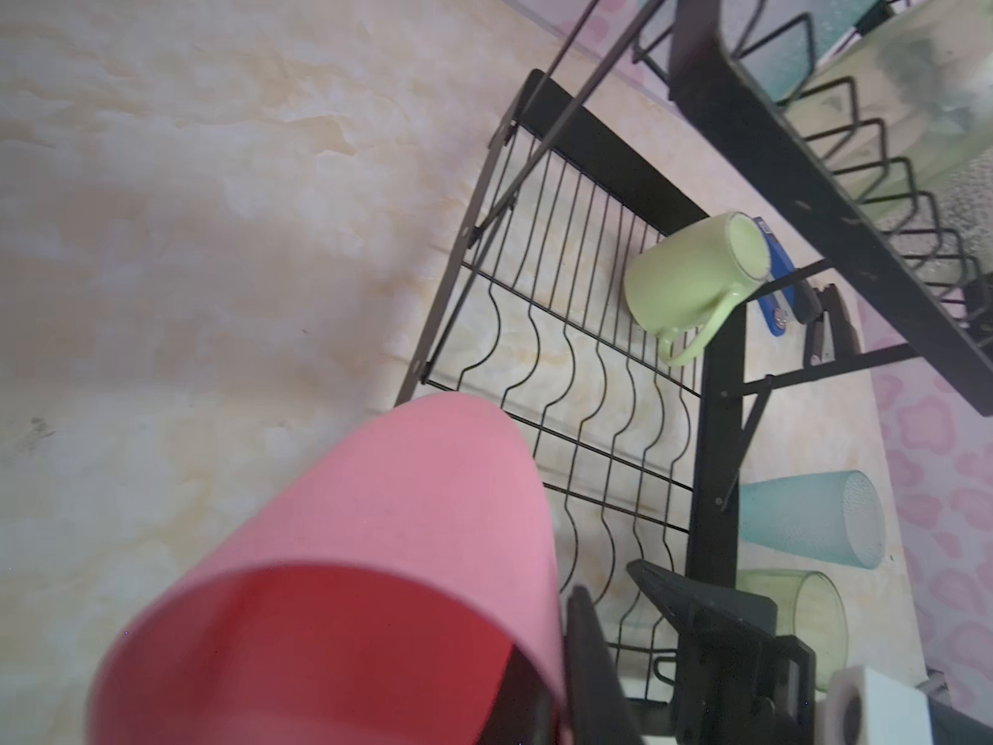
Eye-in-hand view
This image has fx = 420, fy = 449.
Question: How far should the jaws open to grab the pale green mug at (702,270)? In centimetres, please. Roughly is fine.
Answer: 8 centimetres

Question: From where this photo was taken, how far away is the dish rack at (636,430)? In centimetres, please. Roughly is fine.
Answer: 38 centimetres

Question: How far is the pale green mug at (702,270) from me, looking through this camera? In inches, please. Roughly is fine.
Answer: 13 inches

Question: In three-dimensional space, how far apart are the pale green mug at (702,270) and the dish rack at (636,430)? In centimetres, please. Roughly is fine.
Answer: 14 centimetres

